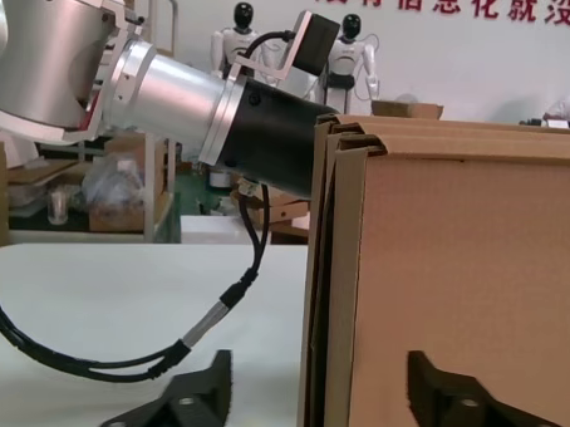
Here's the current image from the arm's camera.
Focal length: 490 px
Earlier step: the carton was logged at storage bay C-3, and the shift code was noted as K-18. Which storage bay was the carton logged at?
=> The carton was logged at storage bay C-3.
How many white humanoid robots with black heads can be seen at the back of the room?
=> There are two humanoid robots at the back.
What's the camera depth reading for the spot at pixel (496, 6)? Measure in millimetres.
=> 4316 mm.
What's the range from the camera to the box at (497, 305)? Measure in millimetres.
=> 227 mm.
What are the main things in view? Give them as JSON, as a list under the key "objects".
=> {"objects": ["cardboard box", "robot arm", "black cable", "black gripper fingers", "white table", "humanoid robots", "storage shelves", "red writing on the wall"]}
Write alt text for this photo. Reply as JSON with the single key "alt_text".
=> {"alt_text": "A robot arm reaches behind a cardboard box on a white table, with shelves and humanoid robots in the background."}
